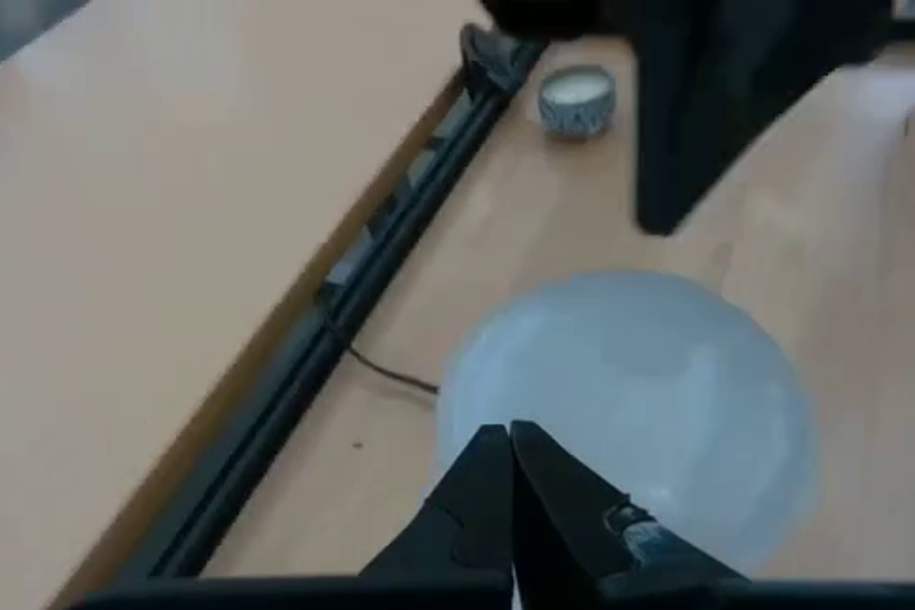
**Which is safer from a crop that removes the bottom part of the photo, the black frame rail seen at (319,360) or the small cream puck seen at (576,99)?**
the small cream puck

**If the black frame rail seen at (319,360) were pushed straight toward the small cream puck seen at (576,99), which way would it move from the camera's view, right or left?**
right

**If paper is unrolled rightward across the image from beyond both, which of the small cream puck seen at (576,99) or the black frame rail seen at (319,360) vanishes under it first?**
the black frame rail

